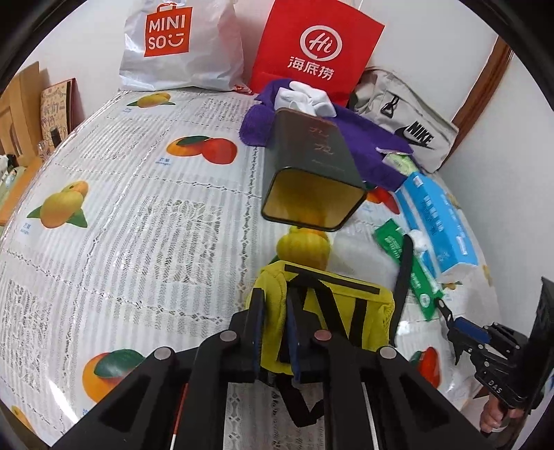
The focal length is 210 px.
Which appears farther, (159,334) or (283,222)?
(283,222)

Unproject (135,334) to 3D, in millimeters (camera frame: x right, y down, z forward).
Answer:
(-89, 61, 106)

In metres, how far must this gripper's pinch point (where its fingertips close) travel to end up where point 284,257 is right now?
0.049

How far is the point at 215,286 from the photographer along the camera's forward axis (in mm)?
143

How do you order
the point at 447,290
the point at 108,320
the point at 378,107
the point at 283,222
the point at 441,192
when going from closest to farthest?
the point at 108,320, the point at 283,222, the point at 447,290, the point at 441,192, the point at 378,107

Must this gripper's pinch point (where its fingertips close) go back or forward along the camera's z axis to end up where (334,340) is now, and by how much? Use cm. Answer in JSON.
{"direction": "back", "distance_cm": 5.7}

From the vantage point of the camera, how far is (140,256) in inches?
5.31

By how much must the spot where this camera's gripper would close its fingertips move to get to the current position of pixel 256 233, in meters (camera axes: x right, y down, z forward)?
(-0.014, -0.040, 0.048)

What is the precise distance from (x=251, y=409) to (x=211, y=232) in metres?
0.135

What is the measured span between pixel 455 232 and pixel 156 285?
322 mm

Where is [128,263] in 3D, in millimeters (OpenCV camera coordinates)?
(-106, 17, 129)

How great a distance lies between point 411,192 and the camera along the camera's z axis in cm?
26.1

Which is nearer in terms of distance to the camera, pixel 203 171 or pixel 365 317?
pixel 365 317

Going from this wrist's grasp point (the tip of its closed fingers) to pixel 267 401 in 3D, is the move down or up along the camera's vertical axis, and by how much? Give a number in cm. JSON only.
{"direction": "down", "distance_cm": 7.0}

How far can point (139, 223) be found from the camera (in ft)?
0.491

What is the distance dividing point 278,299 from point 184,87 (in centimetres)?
39.5

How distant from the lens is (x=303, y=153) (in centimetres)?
15.7

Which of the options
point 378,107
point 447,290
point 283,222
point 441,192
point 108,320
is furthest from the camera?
point 378,107

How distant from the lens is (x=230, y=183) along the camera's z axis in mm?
201

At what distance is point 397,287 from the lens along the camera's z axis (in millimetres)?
178

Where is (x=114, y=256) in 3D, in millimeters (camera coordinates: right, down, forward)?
(-119, 12, 127)

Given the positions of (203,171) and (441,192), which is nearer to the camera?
(203,171)

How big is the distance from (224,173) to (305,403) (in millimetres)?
215

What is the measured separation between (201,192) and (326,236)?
0.126m

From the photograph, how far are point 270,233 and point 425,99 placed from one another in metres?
0.545

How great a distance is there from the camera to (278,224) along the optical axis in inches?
7.56

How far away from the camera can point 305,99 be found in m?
0.273
